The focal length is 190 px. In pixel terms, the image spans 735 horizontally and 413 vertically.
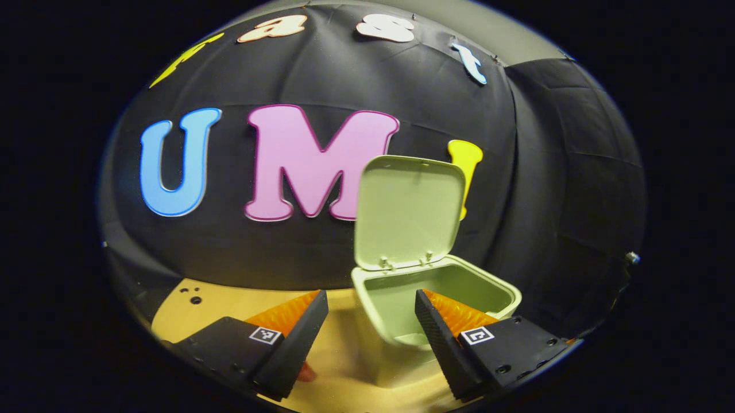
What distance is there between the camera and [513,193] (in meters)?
0.55

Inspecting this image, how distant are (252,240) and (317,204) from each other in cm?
20.5

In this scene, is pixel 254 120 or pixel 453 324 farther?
pixel 254 120

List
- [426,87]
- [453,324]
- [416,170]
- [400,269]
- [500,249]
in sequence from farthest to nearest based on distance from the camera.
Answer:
1. [500,249]
2. [426,87]
3. [400,269]
4. [416,170]
5. [453,324]

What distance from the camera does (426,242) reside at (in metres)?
0.28

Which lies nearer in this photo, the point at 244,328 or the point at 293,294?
the point at 244,328

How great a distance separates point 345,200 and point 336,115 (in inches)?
8.98

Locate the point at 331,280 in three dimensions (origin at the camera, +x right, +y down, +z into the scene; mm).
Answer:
(-116, 239, 523)

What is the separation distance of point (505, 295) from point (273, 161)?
0.50 meters

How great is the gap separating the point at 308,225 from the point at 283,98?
0.35m

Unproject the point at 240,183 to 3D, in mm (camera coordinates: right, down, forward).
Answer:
(-293, -75, 342)

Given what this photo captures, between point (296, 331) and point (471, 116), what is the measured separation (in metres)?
0.67

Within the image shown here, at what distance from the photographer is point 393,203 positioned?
0.25 metres

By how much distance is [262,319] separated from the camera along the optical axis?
0.277ft

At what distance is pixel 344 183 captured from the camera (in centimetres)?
41.0

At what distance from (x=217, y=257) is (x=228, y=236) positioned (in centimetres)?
10.6

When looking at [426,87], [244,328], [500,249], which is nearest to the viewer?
[244,328]

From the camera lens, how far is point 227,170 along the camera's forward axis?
1.053 ft

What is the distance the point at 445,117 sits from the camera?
16.66 inches

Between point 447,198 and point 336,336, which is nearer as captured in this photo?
point 447,198

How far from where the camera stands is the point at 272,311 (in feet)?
0.32

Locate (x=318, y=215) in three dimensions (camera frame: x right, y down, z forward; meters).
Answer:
(-0.119, 0.007, 0.425)

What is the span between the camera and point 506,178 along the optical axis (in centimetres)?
55.3
